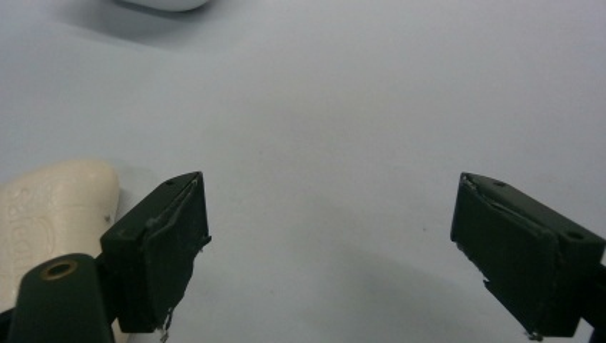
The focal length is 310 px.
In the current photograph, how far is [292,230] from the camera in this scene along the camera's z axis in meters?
0.15

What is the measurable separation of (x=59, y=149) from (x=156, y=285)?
0.16 metres

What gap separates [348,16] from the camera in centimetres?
23.8

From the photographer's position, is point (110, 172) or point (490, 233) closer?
point (490, 233)

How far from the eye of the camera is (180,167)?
0.549 ft

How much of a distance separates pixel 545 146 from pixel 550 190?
0.03 metres

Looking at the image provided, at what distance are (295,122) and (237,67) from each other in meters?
0.06

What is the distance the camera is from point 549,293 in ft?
0.21

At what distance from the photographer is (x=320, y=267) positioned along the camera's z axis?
139 mm

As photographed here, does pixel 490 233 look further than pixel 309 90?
No

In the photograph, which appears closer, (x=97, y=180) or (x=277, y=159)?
(x=97, y=180)

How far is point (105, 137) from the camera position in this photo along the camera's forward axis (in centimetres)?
17.9

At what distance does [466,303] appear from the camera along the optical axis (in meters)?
0.13

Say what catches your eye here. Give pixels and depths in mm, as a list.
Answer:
- soap (50, 215): 118 mm

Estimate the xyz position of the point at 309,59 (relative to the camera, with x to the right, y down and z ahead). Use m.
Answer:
(0.005, -0.076, 0.212)

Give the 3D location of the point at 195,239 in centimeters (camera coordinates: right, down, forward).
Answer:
(-3.0, 1.9, 8.6)

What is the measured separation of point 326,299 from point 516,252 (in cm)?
8.1

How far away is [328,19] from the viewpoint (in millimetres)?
237
